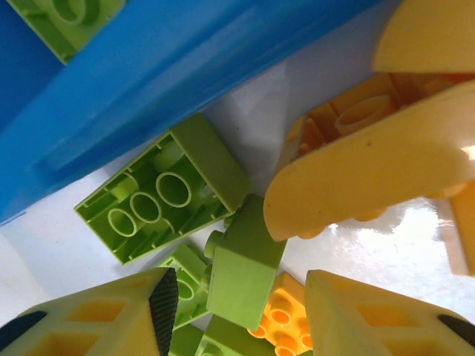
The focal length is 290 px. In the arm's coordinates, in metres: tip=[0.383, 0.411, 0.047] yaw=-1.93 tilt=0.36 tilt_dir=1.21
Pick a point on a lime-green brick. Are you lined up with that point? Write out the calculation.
Lime-green brick: at (245, 259)
Spot straight below the gripper: (240, 282)
Error right in the image: about 0.003 m
Error up in the image: about 0.013 m
Image right, in the arm's axes = (cos(yaw), sin(yaw)) = (cos(-1.93), sin(-1.93)) = (-0.352, -0.936)
Image up, in the arm's axes = (-sin(yaw), cos(yaw)) = (0.936, -0.352)
Move = error right * image right + error up * image up = 0.003 * (-0.352, -0.936) + 0.013 * (0.936, -0.352) = (0.011, -0.007) m
Target = tip + move = (0.383, 0.411) + (0.011, -0.007) = (0.394, 0.404) m
Distance to move = sqrt(0.011^2 + (-0.007)^2) = 0.013 m
Lined up (within 0.02 m)? 0.013 < 0.02, so yes
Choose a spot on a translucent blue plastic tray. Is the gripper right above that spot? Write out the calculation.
Translucent blue plastic tray: at (149, 74)
Spot straight below the gripper: (240, 282)
Error right in the image: about -0.004 m
Error up in the image: about 0.067 m
Image right, in the arm's axes = (cos(yaw), sin(yaw)) = (cos(-1.93), sin(-1.93)) = (-0.352, -0.936)
Image up, in the arm's axes = (-sin(yaw), cos(yaw)) = (0.936, -0.352)
Move = error right * image right + error up * image up = -0.004 * (-0.352, -0.936) + 0.067 * (0.936, -0.352) = (0.064, -0.020) m
Target = tip + move = (0.383, 0.411) + (0.064, -0.020) = (0.447, 0.391) m
Distance to move = sqrt(0.064^2 + (-0.020)^2) = 0.067 m
Lined up (within 0.02 m)? 0.067 >= 0.02, so no
